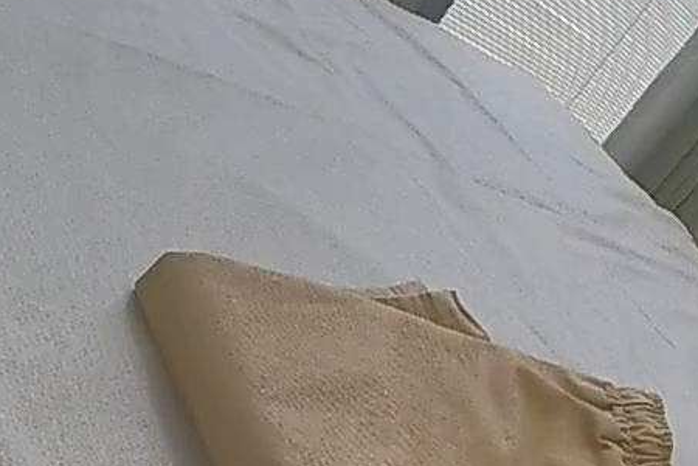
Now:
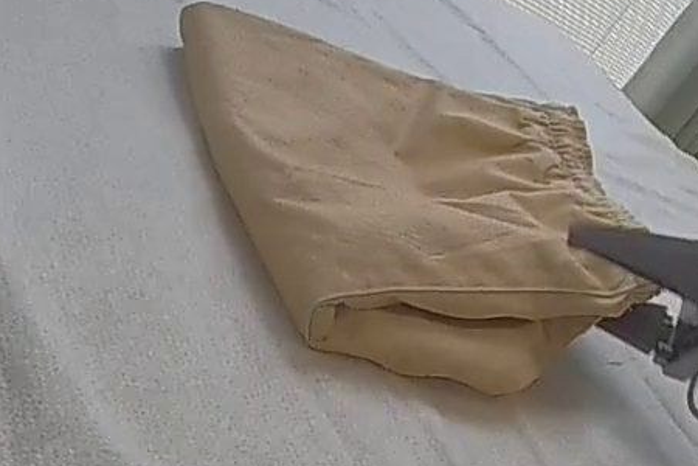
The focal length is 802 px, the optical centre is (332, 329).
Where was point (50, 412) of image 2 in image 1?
out of view
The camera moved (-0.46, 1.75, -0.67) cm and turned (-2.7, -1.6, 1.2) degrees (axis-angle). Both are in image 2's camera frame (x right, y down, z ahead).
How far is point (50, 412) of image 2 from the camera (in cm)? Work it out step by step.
Same point in image 1: out of view, so can't triangulate
Depth by eye: about 23.0 cm
